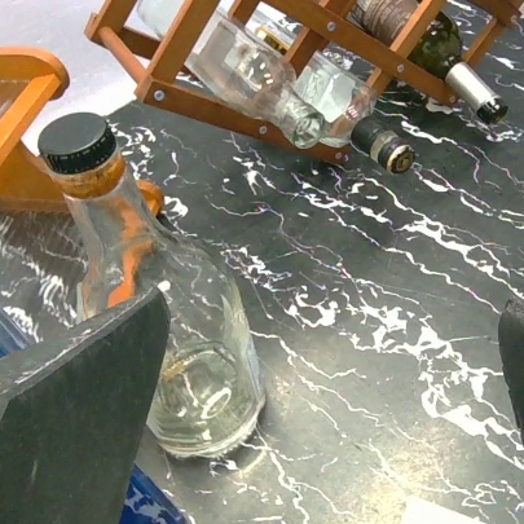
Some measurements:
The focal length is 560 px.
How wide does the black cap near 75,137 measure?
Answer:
0.027m.
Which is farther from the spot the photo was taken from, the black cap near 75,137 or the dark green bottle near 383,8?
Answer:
The dark green bottle.
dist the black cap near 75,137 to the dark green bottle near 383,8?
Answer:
0.452m.
